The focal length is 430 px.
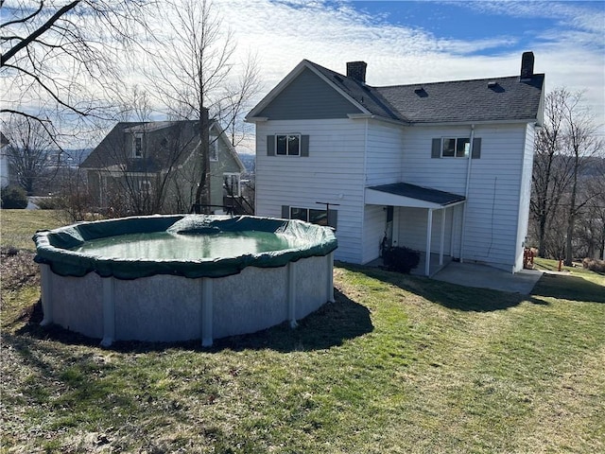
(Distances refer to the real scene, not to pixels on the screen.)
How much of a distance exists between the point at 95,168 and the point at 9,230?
257 inches

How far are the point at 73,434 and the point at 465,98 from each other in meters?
16.0

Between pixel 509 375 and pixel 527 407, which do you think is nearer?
pixel 527 407

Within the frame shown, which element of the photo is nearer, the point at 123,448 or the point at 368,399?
the point at 123,448

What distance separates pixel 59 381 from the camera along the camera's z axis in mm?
4285

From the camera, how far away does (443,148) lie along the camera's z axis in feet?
50.6

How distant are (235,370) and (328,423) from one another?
4.39ft

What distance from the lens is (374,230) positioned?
14766mm

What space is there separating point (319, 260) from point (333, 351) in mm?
2102

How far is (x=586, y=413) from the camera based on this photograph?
4.59 m

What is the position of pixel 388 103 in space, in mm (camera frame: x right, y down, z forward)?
(3358, -4789, 16781)

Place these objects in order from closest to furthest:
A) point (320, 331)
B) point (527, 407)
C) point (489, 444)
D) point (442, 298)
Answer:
point (489, 444)
point (527, 407)
point (320, 331)
point (442, 298)

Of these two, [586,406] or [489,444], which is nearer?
[489,444]

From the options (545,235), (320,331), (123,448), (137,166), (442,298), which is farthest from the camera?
(545,235)

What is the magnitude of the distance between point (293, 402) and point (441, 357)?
2.68 m

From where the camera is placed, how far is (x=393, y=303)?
8.69 meters

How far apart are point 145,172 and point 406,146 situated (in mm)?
10571

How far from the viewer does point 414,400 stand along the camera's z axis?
4.54 meters

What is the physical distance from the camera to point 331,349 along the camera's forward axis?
5.80 m

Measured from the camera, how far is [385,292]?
943 cm

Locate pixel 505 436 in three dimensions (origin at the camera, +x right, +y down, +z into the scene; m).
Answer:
(1.87, 1.93, 3.98)

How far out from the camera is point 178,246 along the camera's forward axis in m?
8.96

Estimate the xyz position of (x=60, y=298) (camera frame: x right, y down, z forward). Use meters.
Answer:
(-3.60, 1.06, 6.42)
